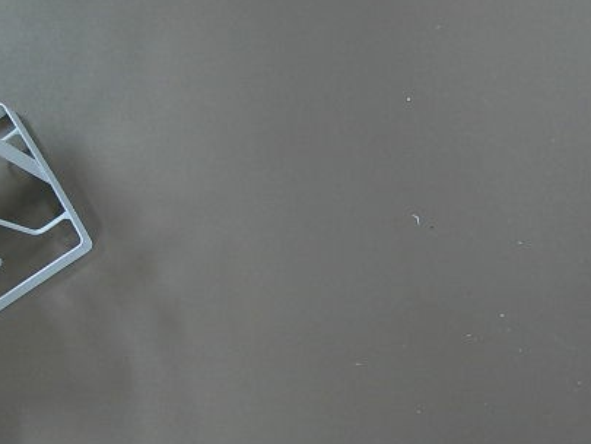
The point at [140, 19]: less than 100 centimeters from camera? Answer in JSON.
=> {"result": true}
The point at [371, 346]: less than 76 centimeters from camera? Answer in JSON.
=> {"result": true}
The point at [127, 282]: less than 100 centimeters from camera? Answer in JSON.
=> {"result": true}
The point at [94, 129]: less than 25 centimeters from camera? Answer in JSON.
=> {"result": false}
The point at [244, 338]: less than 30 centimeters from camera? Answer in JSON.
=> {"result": false}
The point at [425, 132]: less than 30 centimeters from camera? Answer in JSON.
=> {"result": false}
